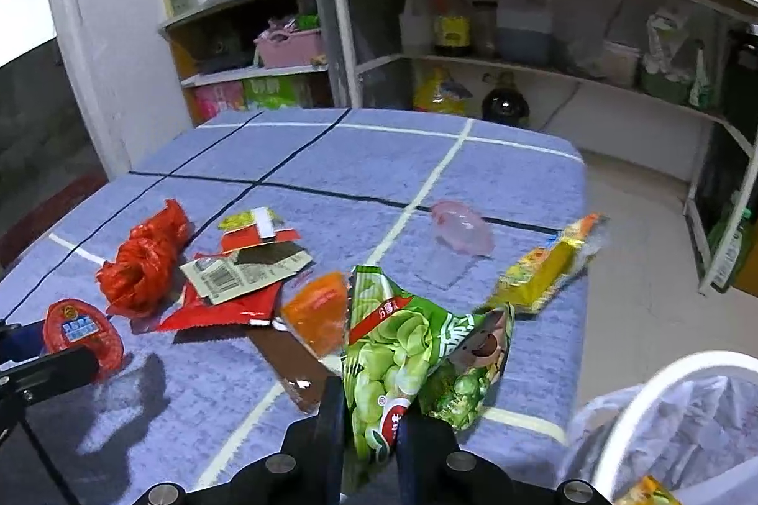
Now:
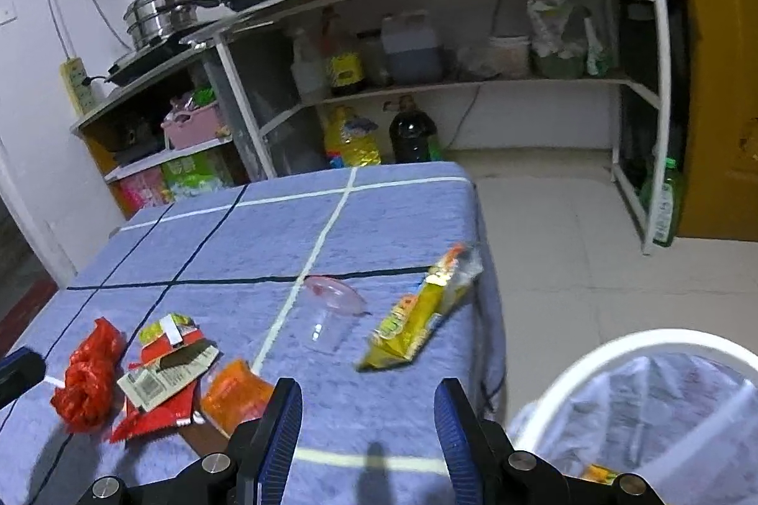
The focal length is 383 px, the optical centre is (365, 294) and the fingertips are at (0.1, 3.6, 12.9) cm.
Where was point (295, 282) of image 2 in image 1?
[405, 210]
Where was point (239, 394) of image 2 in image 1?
[336, 308]
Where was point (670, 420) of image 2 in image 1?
[723, 449]
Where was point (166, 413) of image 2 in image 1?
[237, 310]
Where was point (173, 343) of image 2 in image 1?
[263, 236]
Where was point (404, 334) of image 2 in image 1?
[532, 285]
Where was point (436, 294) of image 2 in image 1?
[567, 255]
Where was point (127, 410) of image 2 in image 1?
[185, 301]
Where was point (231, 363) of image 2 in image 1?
[327, 274]
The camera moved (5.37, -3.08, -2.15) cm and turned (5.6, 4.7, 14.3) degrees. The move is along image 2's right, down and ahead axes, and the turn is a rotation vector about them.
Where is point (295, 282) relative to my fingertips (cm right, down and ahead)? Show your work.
Same point in image 1: (405, 210)
Lens distortion: small
Corrected for the turn = (405, 210) rotated by (-5.6, -4.7, -14.3) degrees = (356, 245)
Shift in x = 356 − 295 = 61 px
Pixels from centre = 356 − 365 = -9 px
Depth = (focal length × move right − pixels from centre × move ahead) ÷ shift = (383 × 5.37 − (-9) × (-2.15)) ÷ 61 = (2056.71 − 19.35) ÷ 61 = 2037.36 ÷ 61 = 33.4 cm
Right of the camera = (x − centre x) × depth ÷ focal length = (295 − 365) × 33.4 ÷ 383 = -6.1 cm
Down from the camera = (y − centre y) × depth ÷ focal length = (282 − 294) × 33.4 ÷ 383 = -1.0 cm
Offset = (right, down, depth) − fingertips = (-6.1, -1.0, 33.4) − (0.1, 3.6, 12.9) = (-6.2, -4.6, 20.5) cm
Between the fingers? no
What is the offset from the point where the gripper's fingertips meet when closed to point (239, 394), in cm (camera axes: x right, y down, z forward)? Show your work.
Same point in image 1: (336, 308)
Lens distortion: too large to triangulate
Depth ≈ 23.8 cm
Right of the camera ≈ -8.3 cm
Down from the camera ≈ 6.6 cm
Offset = (right, down, depth) − fingertips = (-8.3, 6.6, 23.8) − (0.1, 3.6, 12.9) = (-8.4, 3.0, 10.9) cm
Between the fingers? no
